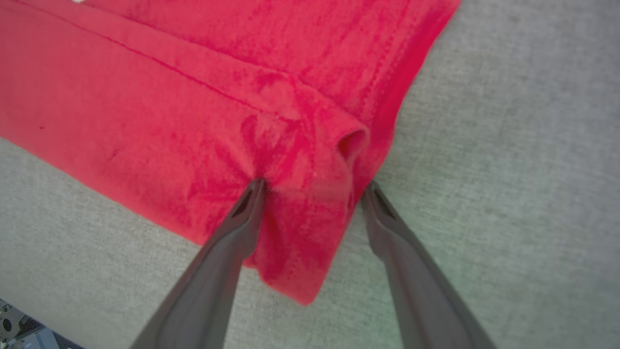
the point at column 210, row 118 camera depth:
9.6 cm
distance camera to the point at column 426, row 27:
8.0 cm
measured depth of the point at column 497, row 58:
8.0 cm
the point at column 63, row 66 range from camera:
10.2 cm
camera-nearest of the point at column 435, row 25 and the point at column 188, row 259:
the point at column 435, row 25
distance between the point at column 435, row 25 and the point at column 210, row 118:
8.9 cm
